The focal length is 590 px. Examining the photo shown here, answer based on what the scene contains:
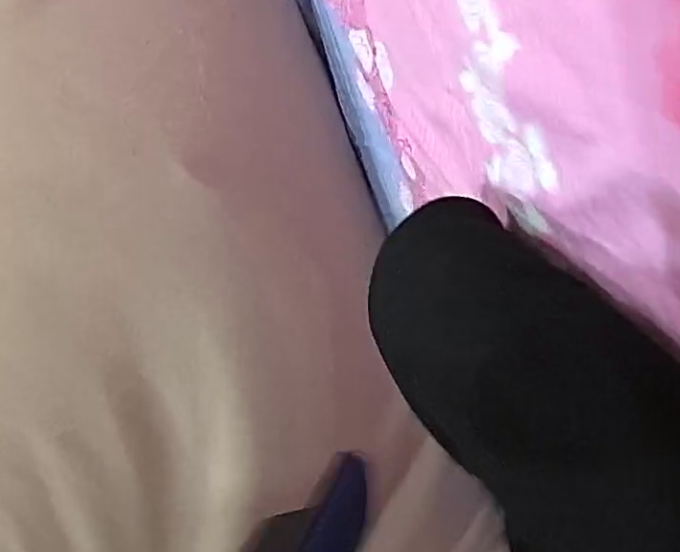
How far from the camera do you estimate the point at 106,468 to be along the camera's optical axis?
56.1 centimetres

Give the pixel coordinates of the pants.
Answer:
[583, 449]

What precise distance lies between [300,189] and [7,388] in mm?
353

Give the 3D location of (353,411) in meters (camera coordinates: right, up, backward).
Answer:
(0.012, -0.147, -0.641)

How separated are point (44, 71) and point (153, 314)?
24.3cm

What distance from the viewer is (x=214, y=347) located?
0.55 m

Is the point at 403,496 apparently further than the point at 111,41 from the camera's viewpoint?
Yes

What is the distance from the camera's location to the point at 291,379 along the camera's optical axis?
0.59 meters

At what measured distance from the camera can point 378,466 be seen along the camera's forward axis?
686 millimetres

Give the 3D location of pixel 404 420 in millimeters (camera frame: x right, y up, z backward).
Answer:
(74, -172, -688)

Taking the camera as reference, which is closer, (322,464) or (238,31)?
(238,31)

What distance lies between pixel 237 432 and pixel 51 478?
21.8 cm

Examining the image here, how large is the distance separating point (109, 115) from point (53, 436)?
309mm

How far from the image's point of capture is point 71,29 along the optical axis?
1.503 feet

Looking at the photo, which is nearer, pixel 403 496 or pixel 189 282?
pixel 189 282

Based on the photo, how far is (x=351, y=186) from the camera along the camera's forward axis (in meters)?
0.59

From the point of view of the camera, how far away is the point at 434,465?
0.73 m

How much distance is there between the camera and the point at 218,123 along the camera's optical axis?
0.51 metres
